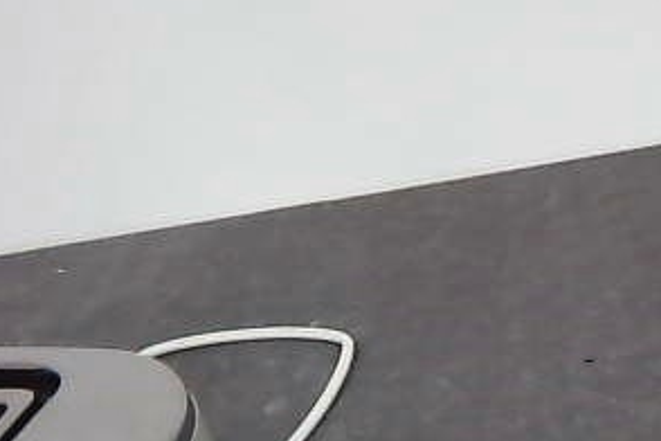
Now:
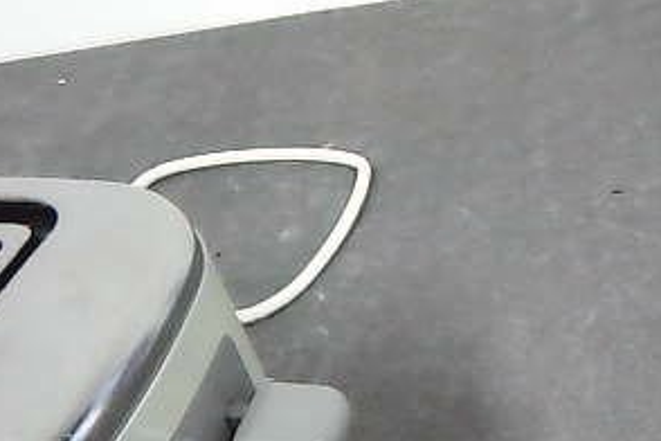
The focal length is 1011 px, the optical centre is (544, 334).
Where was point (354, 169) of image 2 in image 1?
[337, 345]
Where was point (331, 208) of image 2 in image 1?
[315, 381]
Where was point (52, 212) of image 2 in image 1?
[56, 377]
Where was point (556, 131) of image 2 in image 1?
[530, 307]
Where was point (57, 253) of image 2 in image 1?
[58, 413]
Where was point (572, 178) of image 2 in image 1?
[545, 350]
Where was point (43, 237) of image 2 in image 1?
[46, 400]
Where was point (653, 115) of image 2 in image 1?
[621, 291]
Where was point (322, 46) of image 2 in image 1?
[310, 234]
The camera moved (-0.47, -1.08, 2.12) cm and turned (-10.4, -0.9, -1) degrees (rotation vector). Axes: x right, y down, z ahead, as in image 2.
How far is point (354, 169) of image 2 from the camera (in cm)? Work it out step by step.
In image 1: (337, 345)
Lens distortion: small
With the camera's turn undone = (337, 345) rotated by (10.4, 0.9, 1) degrees = (352, 157)
Parallax in y = 157 - 169 = -12 px
Pixels from centre = 157 - 334 = -177 px
Depth = (focal length * move down - pixels from centre * move ahead) / parallax = (1011 * (-1.08) - (-177) * 2.12) / (-12) = (-1091.88 - (-375.24)) / (-12) = -716.64 / (-12) = 59.7 cm
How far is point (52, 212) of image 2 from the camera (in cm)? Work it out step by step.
In image 1: (56, 377)
Lens distortion: small
With the camera's turn undone = (56, 377) rotated by (10.4, 0.9, 1) degrees = (72, 184)
Parallax in y = 184 - 212 = -28 px
Pixels from centre = 184 - 334 = -150 px
Depth = (focal length * move down - pixels from centre * move ahead) / parallax = (1011 * (-1.08) - (-150) * 2.12) / (-28) = (-1091.88 - (-318)) / (-28) = -773.88 / (-28) = 27.6 cm
